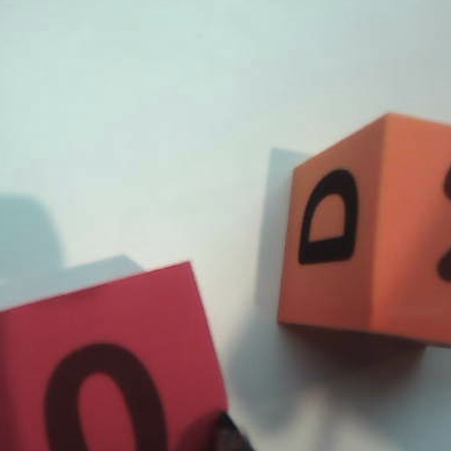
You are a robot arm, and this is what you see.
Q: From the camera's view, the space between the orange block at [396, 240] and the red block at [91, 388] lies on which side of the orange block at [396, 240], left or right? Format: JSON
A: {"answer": "left"}
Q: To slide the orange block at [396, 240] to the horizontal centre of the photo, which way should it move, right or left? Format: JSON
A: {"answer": "left"}
